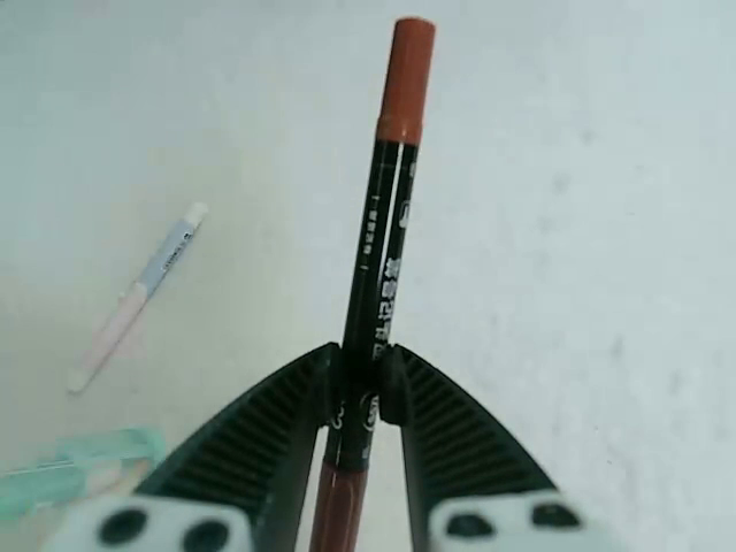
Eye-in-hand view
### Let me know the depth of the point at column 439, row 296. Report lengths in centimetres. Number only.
30.7

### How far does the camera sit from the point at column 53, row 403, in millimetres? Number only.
346

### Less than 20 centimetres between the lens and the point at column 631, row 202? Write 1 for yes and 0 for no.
0

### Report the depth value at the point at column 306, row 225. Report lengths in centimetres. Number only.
33.0

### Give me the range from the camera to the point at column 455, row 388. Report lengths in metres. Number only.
0.111

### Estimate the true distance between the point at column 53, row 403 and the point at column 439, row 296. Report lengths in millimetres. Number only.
263

